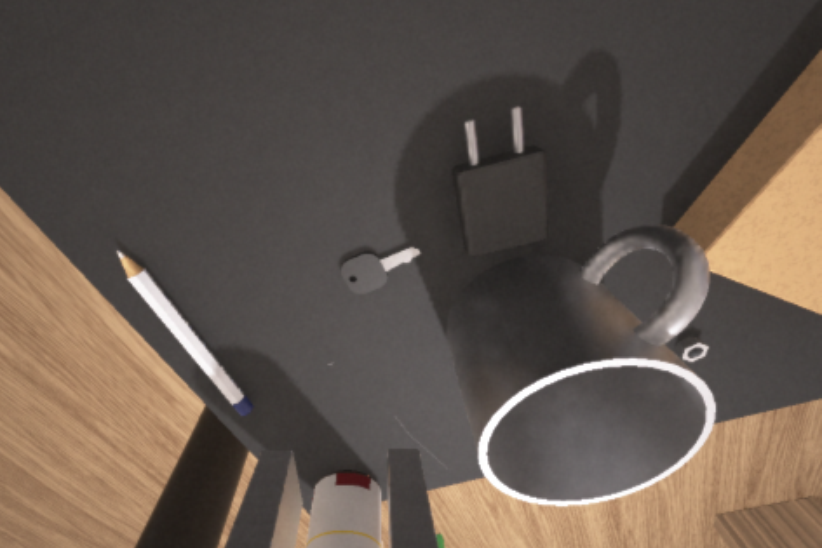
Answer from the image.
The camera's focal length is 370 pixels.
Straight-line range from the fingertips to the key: 114 millimetres.
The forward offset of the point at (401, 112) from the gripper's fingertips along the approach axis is 114 millimetres.
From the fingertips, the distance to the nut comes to 228 millimetres.
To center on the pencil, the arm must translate left.
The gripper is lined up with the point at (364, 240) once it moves 3 millimetres right and 17 millimetres up.
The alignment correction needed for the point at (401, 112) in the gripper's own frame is 19 millimetres right and 77 millimetres up.
